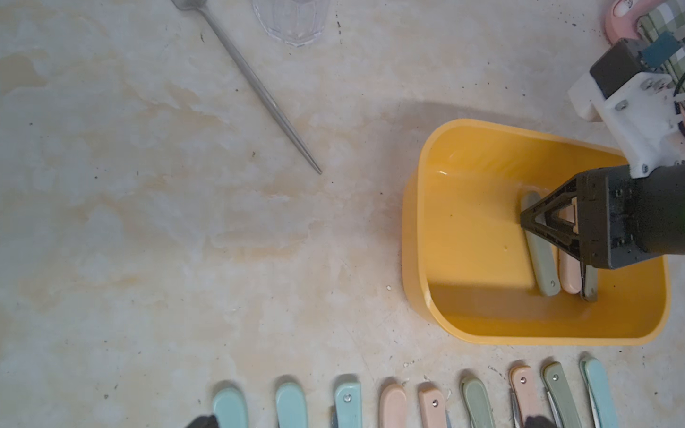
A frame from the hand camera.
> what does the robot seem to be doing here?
it seems to be moving small folding knives into or out of a yellow bin.
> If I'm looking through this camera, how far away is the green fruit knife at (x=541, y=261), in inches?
roughly 11.8 inches
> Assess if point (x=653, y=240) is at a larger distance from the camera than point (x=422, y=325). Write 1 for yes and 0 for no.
0
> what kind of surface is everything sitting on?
it's all on a pale, cream-coloured surface with tan, marble-like patches.
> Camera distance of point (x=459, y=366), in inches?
roughly 10.8 inches
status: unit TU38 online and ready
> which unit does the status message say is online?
the message says unit TU38 is online.
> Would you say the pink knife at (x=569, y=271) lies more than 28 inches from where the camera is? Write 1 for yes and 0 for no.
0
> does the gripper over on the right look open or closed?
its jaws look closed, or very nearly closed, at the tips.
